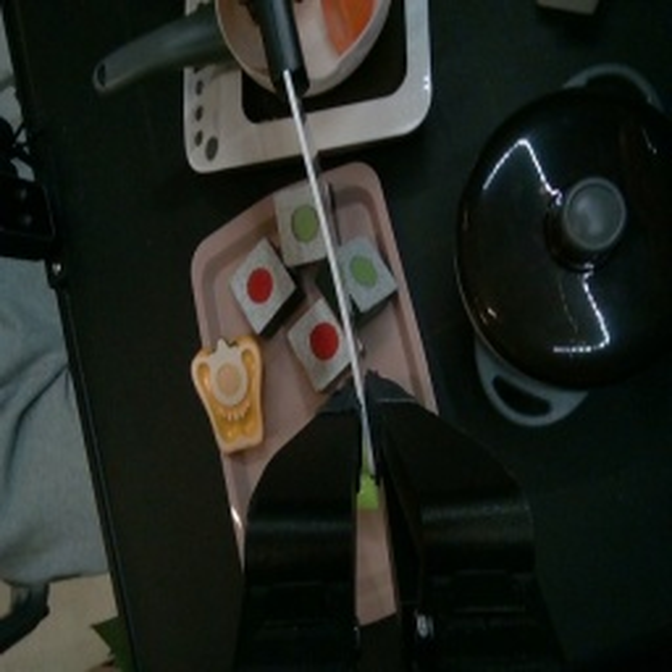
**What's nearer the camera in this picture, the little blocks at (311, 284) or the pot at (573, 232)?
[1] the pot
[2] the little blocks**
1

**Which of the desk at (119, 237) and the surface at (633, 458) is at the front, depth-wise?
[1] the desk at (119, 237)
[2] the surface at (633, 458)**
2

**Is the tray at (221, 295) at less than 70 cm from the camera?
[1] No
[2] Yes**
2

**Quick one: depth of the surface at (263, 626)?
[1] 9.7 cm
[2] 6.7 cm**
2

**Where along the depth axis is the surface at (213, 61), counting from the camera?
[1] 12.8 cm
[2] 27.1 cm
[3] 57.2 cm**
2

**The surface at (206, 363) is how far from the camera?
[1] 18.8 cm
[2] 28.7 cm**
2

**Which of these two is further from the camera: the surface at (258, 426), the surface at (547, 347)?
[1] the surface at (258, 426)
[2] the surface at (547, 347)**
1

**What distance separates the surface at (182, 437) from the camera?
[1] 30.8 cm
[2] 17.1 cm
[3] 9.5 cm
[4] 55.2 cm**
1

